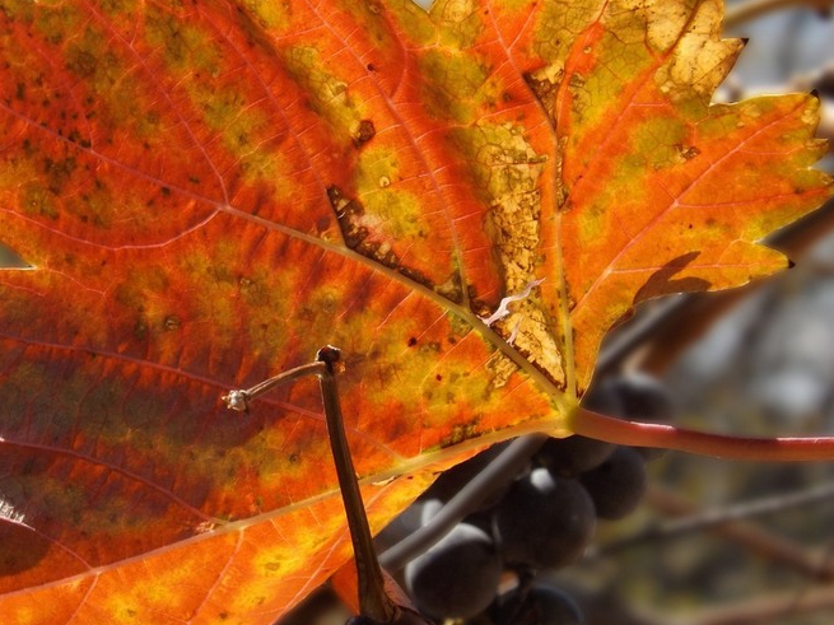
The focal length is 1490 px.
Query: Taking the autumn grape leaf located at (x=260, y=266) as the reference, how far behind it is the dark purple grape located at (x=544, y=521) in depth in centimeters? Leave out the unit.
Result: 3.2
Query: closest to cam between the grape vine stem located at (x=345, y=477) and the grape cluster located at (x=494, y=616)?
Result: grape vine stem
Query: is the spot at pixel (x=89, y=357) further away than 7 cm from cam
Result: yes
Query: Distance, the grape cluster located at (x=494, y=616) to the grape vine stem located at (x=345, y=477) in centimeters? Leave out the unit.
Result: 7.4
Query: How far away from the viewer does the spot at pixel (x=503, y=309) sit in centimeters? Leave out the unit.
Result: 18.3
Query: Depth reading at the spot at pixel (x=302, y=542) in centimeters? Leave out the unit.
Result: 17.8
Query: Compute the norm of the vector from the spot at pixel (x=302, y=542) to the dark purple grape located at (x=544, y=521). Report lengths in centimeters. Leave out the unit.
Result: 4.6
Query: Depth reading at the spot at pixel (x=498, y=116) in centimeters? Leave out the unit.
Result: 17.7
